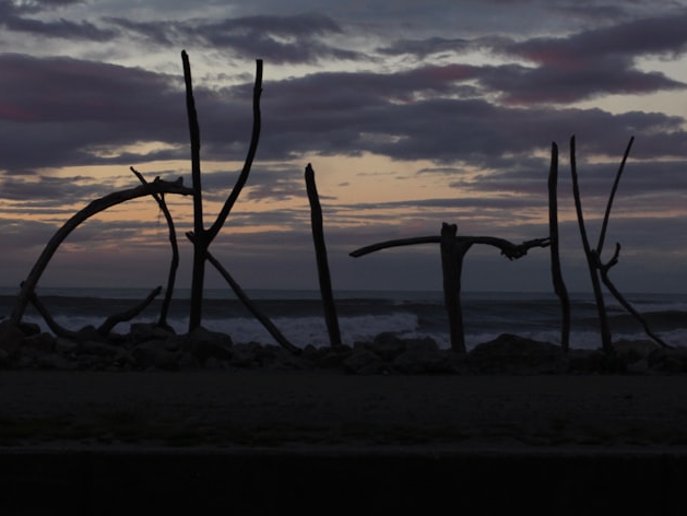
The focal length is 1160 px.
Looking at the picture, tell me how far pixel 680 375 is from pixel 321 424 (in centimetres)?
701

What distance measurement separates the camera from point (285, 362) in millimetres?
15102

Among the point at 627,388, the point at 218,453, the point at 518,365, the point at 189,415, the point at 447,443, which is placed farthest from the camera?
the point at 518,365

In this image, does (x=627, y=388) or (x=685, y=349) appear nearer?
(x=627, y=388)

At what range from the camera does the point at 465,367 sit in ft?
47.3

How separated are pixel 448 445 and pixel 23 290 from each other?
9925 millimetres

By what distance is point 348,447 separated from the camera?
253 inches

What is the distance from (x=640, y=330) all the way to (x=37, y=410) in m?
33.7

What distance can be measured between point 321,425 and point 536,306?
4786cm

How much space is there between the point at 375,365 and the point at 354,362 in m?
0.28

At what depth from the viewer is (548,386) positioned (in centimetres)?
1196

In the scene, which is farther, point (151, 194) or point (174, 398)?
point (151, 194)

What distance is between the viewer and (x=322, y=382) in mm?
12497

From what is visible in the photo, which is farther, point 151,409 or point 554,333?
point 554,333

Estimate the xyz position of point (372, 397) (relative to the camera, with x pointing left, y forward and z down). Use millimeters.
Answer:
(-273, 10682, 1288)

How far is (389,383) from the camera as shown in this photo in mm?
12320

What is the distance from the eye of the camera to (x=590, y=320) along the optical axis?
4636 cm

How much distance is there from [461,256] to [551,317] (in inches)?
1374

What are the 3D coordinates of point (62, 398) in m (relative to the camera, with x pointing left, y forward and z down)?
(2.50, 10.33, 1.25)

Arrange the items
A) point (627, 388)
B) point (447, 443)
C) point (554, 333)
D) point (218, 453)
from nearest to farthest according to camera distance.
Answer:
point (218, 453), point (447, 443), point (627, 388), point (554, 333)

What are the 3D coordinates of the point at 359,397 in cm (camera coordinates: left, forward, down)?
(-15, 1066, 129)

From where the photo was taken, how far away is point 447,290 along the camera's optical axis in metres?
15.8

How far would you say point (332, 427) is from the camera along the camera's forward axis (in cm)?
811
